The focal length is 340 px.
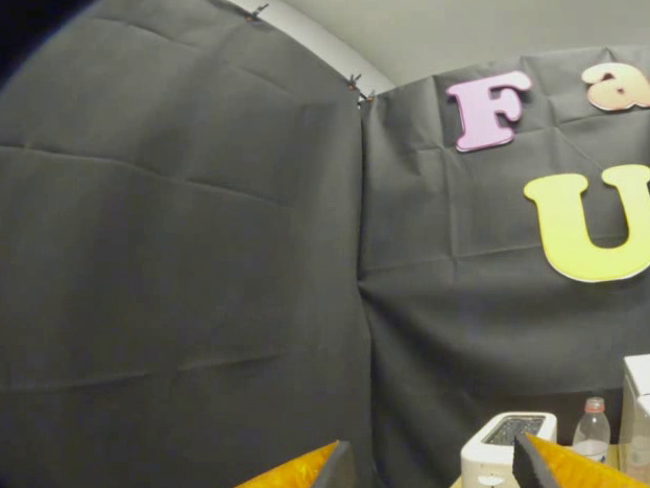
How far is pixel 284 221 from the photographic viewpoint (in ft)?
2.815

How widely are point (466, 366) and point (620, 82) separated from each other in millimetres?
1138

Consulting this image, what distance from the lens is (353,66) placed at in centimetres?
227.2

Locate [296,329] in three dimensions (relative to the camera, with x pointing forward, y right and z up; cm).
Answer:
(78.3, -7.5, -22.8)

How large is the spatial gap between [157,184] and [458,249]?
76.7cm

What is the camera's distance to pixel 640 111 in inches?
22.78

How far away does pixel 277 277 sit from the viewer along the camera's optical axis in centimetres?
79.6

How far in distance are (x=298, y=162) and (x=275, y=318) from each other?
0.495 meters

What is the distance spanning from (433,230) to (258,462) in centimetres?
81.5

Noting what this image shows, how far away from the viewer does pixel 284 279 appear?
2.653ft

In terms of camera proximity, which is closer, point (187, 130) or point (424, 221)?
point (187, 130)

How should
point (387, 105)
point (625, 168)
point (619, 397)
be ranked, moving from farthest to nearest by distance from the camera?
point (387, 105) → point (625, 168) → point (619, 397)

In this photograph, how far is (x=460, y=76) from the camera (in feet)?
3.571

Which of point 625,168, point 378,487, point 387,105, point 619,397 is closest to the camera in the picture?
point 619,397

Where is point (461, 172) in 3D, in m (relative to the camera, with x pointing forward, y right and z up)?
(0.919, 0.391, 0.252)

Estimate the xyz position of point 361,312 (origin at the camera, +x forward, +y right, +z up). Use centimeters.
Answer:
(93.2, 10.1, -22.3)

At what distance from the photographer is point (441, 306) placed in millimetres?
810

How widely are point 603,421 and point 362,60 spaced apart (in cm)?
294.7

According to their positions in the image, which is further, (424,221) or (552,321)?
(424,221)

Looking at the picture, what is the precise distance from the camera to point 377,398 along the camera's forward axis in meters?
0.879

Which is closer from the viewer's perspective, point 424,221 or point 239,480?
point 239,480

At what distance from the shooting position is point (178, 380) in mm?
569

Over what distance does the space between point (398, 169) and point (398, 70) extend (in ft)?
6.874
